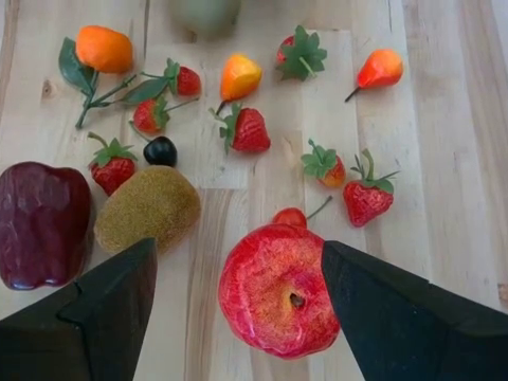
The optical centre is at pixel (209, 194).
Q: Relative to the gripper's fingertips, what are the x, y and z of the dark red apple? Camera axes x forward, y left, z up; units centimetres.
A: [9.8, 11.5, 0.1]
